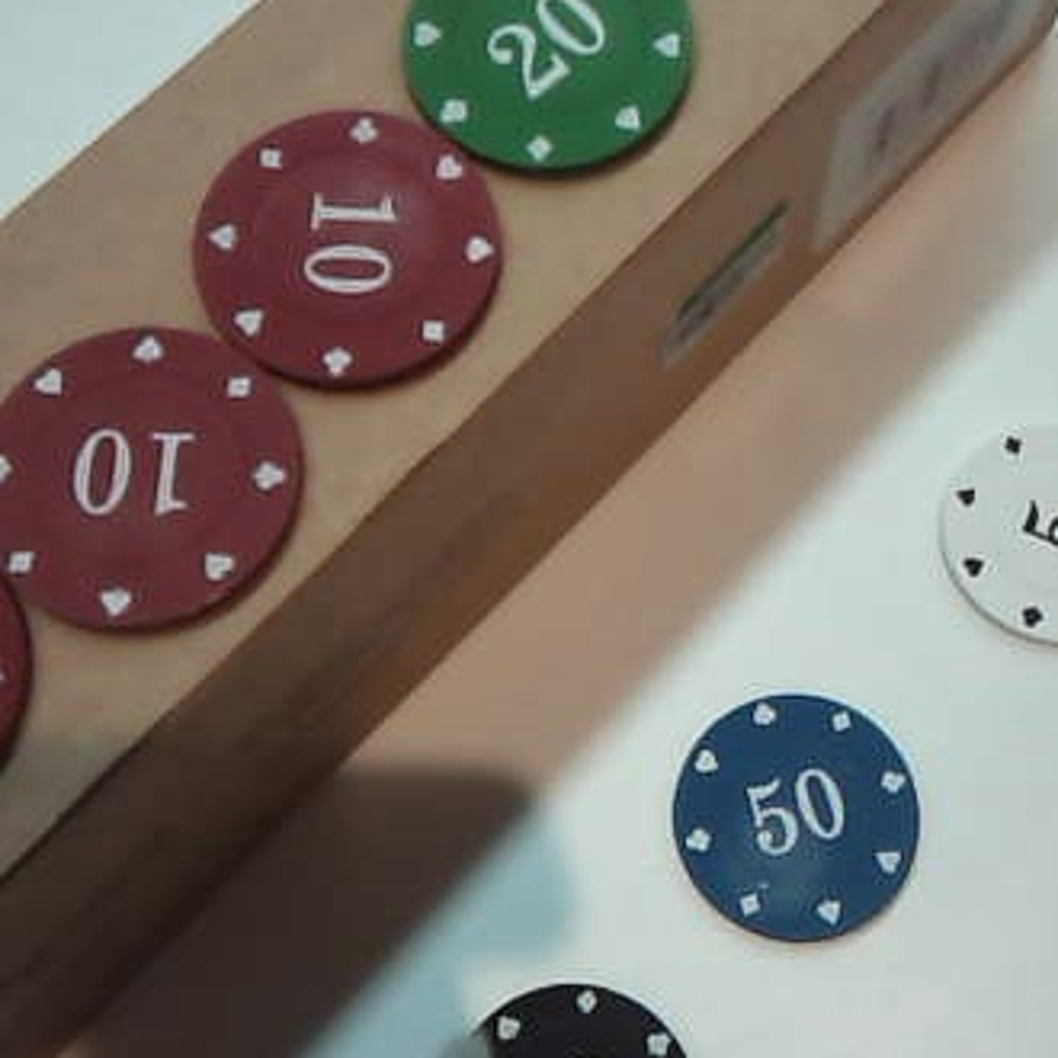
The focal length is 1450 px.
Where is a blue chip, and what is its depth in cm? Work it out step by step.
Position in the image: (793, 793)
Edge pixels: (674, 819), (918, 819)
Size in pixels = 918 - 674 = 244 px
Actual size: about 3.8 cm
Depth = focal length * actual size / size in pixels = 1450 * 3.8 / 244 = 22.6 cm
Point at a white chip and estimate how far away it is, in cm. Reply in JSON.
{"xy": [1056, 527], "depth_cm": 24.4}
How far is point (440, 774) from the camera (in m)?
0.232
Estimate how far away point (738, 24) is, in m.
0.195
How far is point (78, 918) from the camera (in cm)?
18.7
